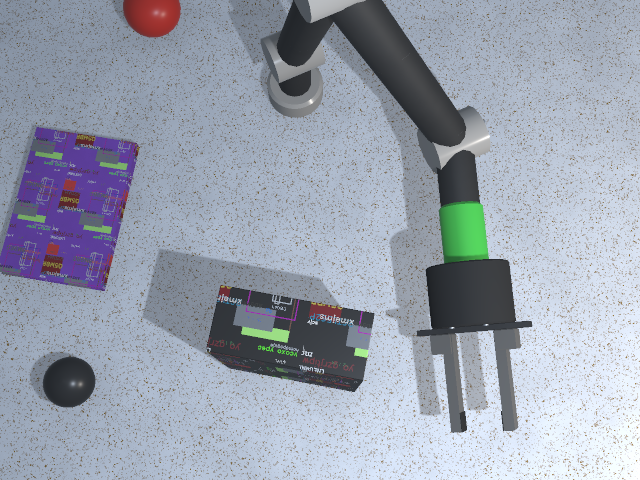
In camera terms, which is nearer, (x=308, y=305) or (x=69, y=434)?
(x=308, y=305)

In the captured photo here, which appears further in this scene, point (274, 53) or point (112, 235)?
point (112, 235)

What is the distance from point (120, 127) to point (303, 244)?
28.1 centimetres

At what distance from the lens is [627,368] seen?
34.90 inches

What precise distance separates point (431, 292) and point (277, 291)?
22.3 cm

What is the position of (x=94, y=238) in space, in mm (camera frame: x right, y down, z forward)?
(-272, -2, 909)

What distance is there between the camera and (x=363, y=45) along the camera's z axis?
0.621m

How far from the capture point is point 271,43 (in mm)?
841

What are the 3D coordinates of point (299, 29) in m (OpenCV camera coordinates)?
(-0.019, -0.191, 0.686)

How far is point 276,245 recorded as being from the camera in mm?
924

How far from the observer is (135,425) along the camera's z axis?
2.856ft

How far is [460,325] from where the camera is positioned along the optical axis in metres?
0.729

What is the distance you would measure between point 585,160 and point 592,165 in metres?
0.011

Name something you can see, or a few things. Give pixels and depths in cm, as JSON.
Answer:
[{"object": "box", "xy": [290, 338], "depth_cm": 70.6}, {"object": "ball", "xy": [69, 382], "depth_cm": 82.8}]

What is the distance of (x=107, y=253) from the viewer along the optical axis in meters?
0.905

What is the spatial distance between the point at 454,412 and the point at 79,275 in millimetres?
463

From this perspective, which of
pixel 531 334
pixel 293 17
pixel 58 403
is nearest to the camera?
pixel 293 17

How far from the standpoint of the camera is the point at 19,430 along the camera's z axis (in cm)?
86.9
